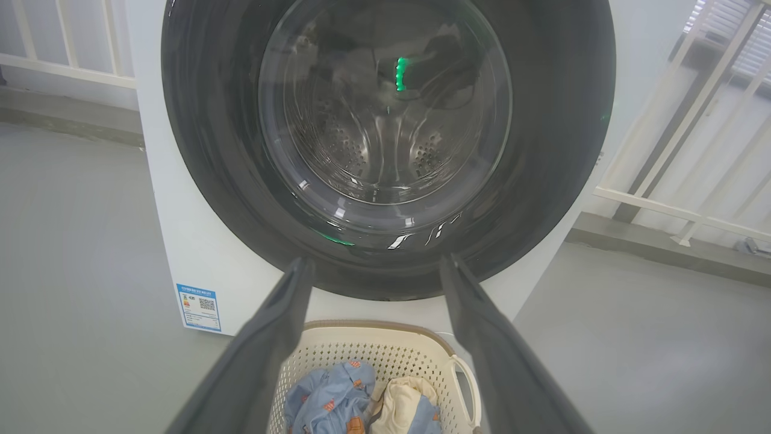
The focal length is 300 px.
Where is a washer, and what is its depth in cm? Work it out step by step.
Pixel: (376, 130)
Edges: (150, 167), (605, 167)
Apparent span = 605 - 150 = 455 px
Actual span ~ 60.0 cm
Distance = focal length * actual span / apparent span = 300 * 60.0 / 455 = 39.6 cm
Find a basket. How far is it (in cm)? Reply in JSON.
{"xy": [405, 351], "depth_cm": 53.7}
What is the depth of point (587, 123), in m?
0.301
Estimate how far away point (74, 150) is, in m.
1.058
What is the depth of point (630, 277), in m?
1.163
